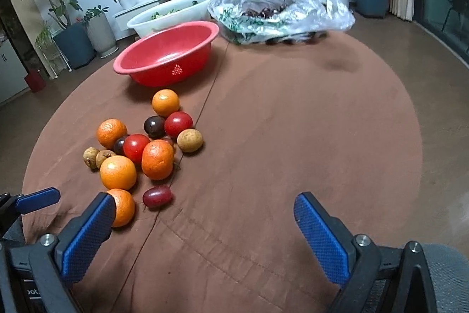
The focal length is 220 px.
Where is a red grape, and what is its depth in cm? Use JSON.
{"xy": [157, 196], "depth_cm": 18.5}
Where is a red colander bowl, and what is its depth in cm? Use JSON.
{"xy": [168, 52], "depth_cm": 43.4}
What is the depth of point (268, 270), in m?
0.130
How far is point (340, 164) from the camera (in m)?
0.172
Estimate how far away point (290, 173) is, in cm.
18.4
